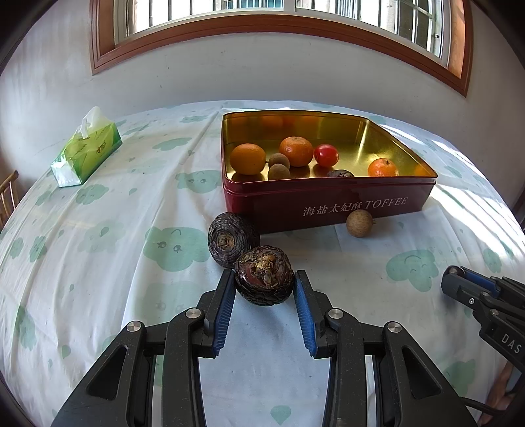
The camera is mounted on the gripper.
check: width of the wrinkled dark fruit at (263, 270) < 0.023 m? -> no
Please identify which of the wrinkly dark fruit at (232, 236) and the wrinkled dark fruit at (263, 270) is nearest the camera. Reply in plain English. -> Should be the wrinkled dark fruit.
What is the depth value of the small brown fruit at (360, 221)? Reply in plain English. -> 0.154 m.
